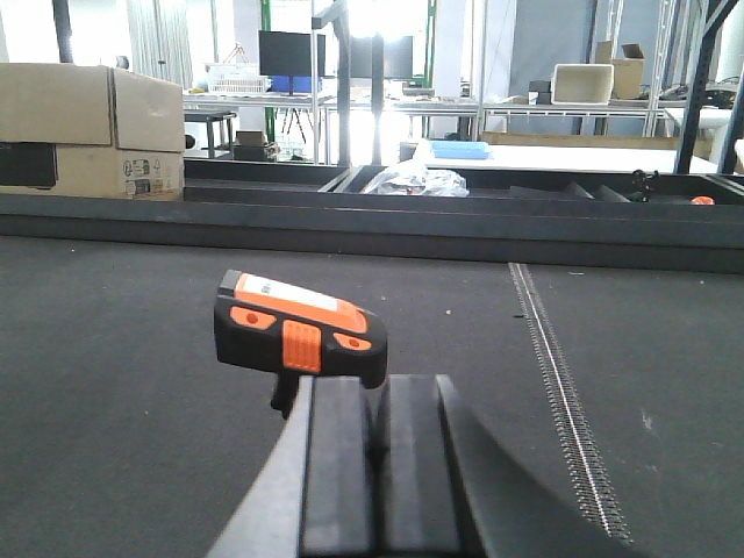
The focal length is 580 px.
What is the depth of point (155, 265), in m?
0.905
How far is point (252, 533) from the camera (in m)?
0.075
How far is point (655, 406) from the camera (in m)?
0.547
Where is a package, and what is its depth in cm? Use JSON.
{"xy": [94, 133], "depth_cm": 98.8}
